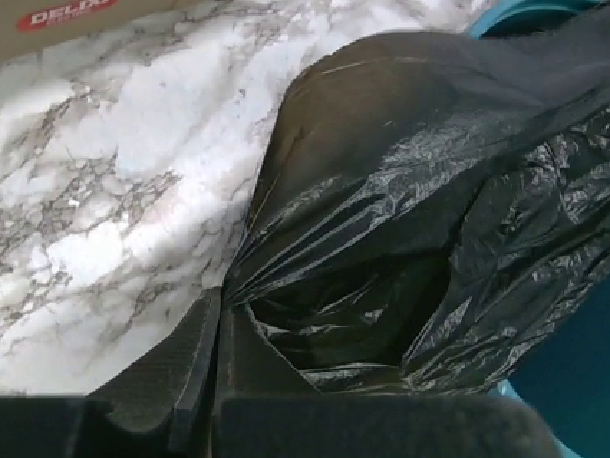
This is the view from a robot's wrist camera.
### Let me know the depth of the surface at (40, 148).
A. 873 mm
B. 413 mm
B

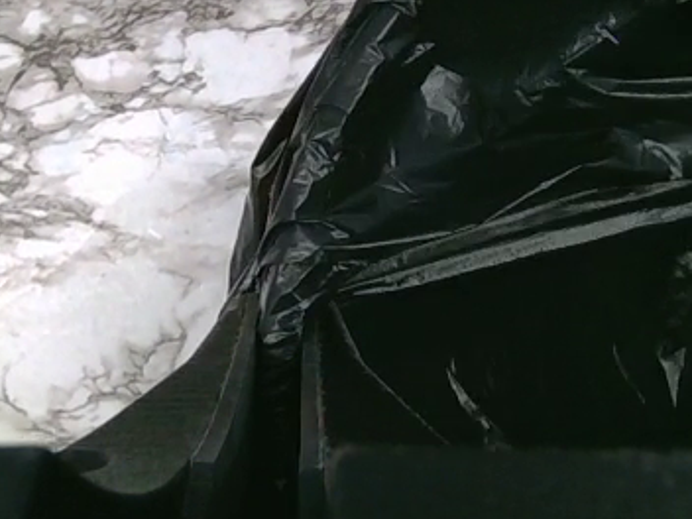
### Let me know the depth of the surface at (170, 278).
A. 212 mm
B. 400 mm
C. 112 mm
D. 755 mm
B

